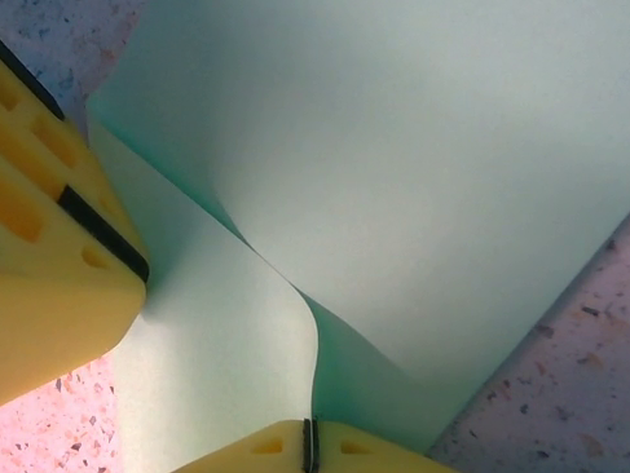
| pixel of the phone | No phone in this image. |
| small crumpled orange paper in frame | No. |
| point [349, 420] z-depth (mm) | 91 |
